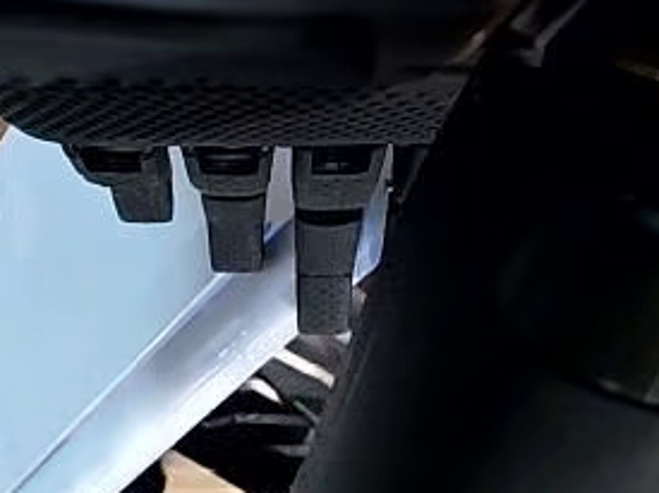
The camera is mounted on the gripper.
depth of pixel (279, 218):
7.3 in
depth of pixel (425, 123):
3.2 in
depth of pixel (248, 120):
3.2 in
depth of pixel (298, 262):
6.5 in
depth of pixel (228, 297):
7.8 in
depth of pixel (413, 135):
3.5 in
